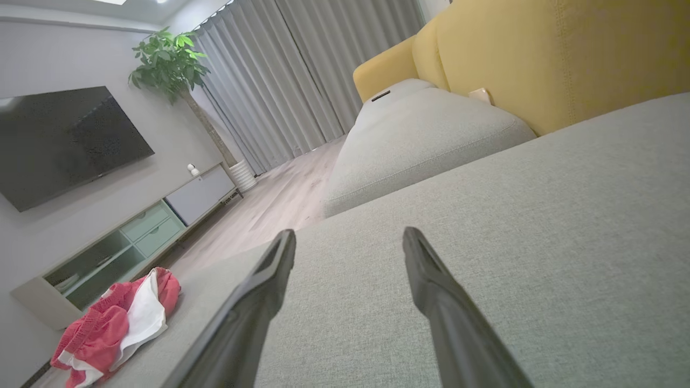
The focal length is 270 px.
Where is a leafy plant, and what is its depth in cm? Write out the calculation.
Location: (170, 59)
Endpoints: (133, 85), (195, 49)
Apparent size = √((195 − 133)² + (85 − 49)²) = 72 px
True size ≈ 77.9 cm
Depth = focal length × true size / apparent size = 270 × 77.9 / 72 = 292.1 cm
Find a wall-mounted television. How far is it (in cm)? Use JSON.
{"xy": [64, 140], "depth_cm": 194.2}
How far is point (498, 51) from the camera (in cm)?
67.3
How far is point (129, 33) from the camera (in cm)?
290.7
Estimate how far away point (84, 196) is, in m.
2.050
